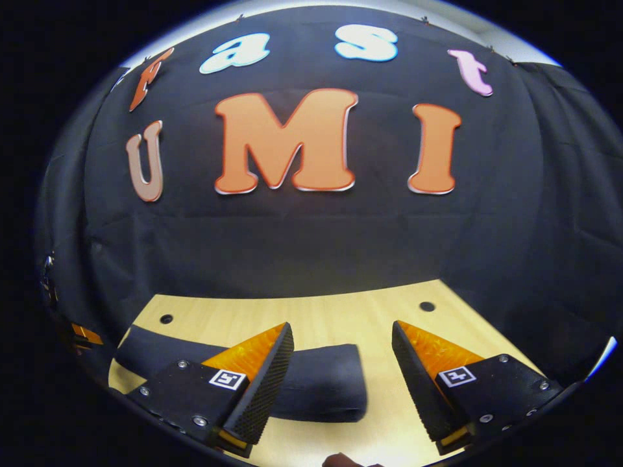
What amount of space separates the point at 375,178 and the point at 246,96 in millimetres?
412

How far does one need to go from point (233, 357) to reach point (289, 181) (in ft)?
1.482

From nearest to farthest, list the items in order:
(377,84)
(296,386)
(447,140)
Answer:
(296,386), (377,84), (447,140)

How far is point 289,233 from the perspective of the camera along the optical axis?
1.820 feet

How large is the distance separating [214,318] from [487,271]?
1.014m

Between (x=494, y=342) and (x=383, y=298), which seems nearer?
(x=494, y=342)

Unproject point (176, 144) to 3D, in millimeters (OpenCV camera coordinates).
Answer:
(-381, -274, 430)

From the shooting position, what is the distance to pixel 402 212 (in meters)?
0.535

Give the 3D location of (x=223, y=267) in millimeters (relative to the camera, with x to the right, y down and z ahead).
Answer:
(-280, 118, 606)

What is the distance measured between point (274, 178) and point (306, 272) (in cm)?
32.4

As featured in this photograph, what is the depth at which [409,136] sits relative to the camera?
437mm

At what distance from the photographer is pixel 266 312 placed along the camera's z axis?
587 millimetres

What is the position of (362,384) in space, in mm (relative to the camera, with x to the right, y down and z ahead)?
(90, 346, 303)

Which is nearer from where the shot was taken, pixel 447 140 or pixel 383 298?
pixel 447 140

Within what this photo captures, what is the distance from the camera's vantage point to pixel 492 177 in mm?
475

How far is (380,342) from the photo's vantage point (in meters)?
0.431

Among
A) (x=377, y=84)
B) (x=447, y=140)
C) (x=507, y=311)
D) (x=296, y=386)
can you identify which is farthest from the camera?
(x=507, y=311)

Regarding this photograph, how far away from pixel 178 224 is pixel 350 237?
518 mm

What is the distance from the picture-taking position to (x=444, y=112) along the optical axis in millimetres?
396

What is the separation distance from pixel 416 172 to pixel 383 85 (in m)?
0.288

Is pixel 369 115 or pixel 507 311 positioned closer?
pixel 369 115

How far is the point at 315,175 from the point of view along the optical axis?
48.1 centimetres

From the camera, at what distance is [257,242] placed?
0.568 metres
